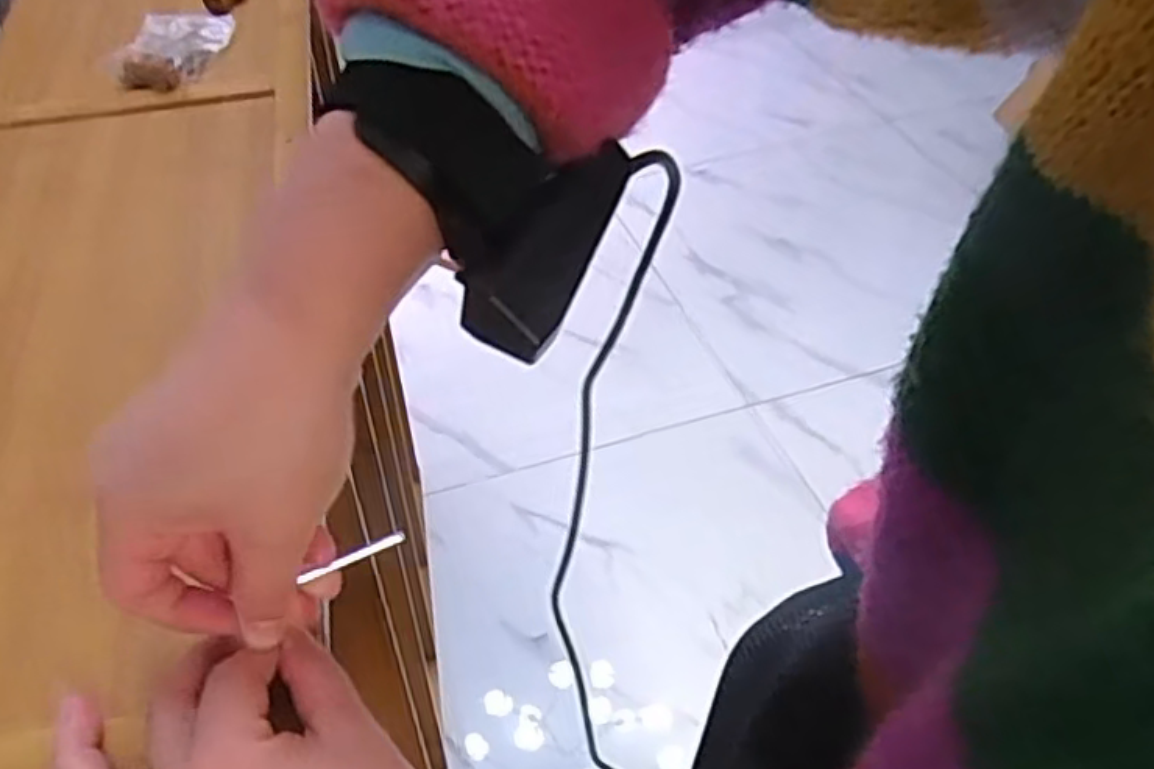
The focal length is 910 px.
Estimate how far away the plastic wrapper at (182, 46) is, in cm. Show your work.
Opposite edges: (117, 56), (230, 46)
Actual size ≈ 7.7 cm
Size in pixels = √((230 − 117)² + (56 − 46)²) = 113 px
Distance from the camera = focal length × actual size / size in pixels = 910 × 7.7 / 113 = 62.0 cm
